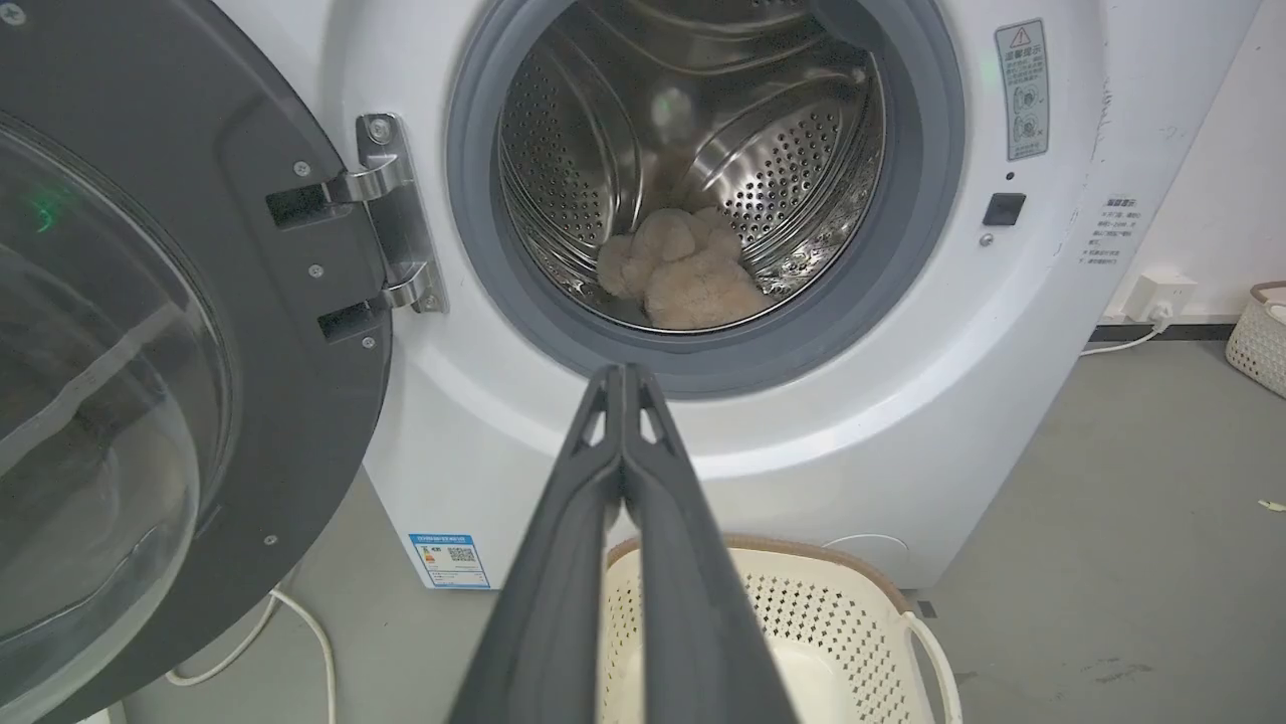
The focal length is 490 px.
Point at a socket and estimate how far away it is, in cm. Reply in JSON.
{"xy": [1167, 288], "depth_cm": 89.9}
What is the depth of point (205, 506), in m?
0.287
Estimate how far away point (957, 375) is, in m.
0.382
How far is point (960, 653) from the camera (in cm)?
53.5
